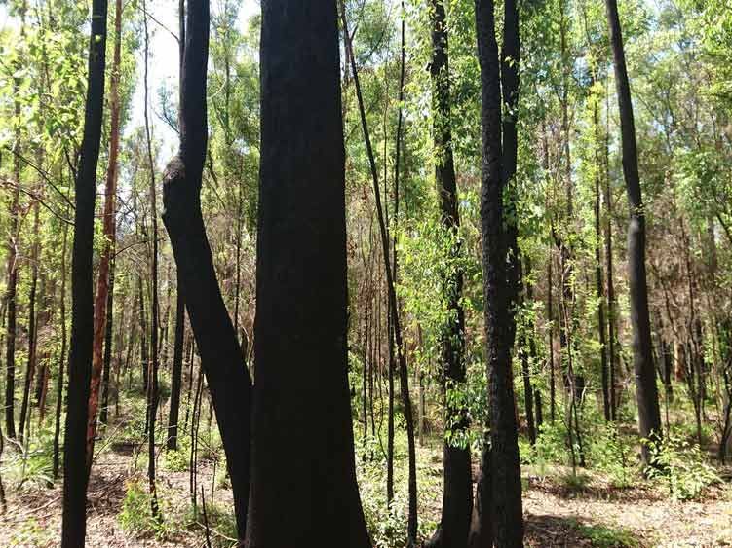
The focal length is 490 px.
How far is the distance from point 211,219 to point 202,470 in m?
5.73

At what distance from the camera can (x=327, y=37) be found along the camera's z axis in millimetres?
2738

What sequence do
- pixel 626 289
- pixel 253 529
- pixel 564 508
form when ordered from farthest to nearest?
1. pixel 626 289
2. pixel 564 508
3. pixel 253 529

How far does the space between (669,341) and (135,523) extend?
21633 mm

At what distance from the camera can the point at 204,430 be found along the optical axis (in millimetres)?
14674

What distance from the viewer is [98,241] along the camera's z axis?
697 cm

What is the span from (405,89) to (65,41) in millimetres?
4063

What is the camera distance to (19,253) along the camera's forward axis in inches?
322

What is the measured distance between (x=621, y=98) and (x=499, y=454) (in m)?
9.39

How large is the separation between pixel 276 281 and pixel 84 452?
8.62 ft

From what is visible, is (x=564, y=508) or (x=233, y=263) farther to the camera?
(x=233, y=263)

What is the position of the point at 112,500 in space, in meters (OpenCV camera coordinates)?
(-4.55, 4.07, 8.64)

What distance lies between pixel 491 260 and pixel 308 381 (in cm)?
226

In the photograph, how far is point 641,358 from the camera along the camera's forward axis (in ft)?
33.5

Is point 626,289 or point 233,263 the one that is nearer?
point 233,263

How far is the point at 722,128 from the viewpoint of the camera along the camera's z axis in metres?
12.8

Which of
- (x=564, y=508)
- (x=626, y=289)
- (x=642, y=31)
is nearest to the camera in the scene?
(x=564, y=508)

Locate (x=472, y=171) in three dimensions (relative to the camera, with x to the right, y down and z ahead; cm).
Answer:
(200, -194, 944)

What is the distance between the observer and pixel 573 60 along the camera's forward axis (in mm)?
13043

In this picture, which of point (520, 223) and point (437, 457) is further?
point (437, 457)

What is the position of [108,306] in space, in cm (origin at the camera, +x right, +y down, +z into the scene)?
(-755, 95, 1412)

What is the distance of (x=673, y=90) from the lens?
16.3 m

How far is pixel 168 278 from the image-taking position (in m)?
17.2
